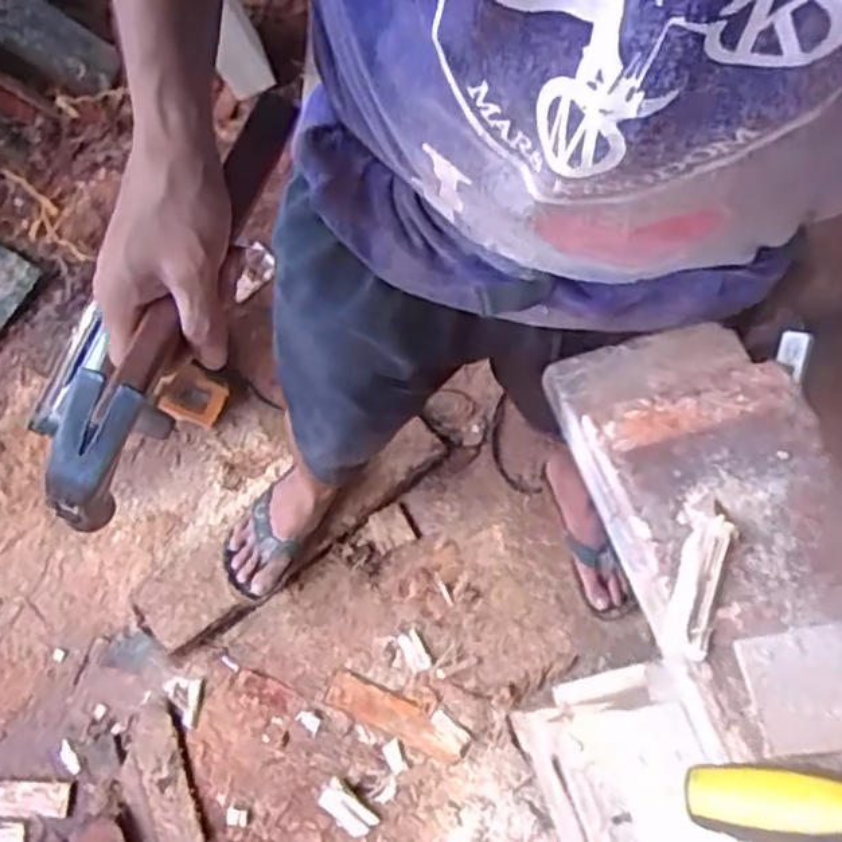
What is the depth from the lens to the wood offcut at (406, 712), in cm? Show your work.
Edges: (329, 682), (466, 749)
Physical size across the line of sight ≈ 21.5 cm
Size in the image = √((466 - 329)² + (749 - 682)²) = 153 px
Focal length ≈ 800 px
Distance from the camera = focal length × physical size / size in the image = 800 × 21.5 / 153 = 112.4 cm
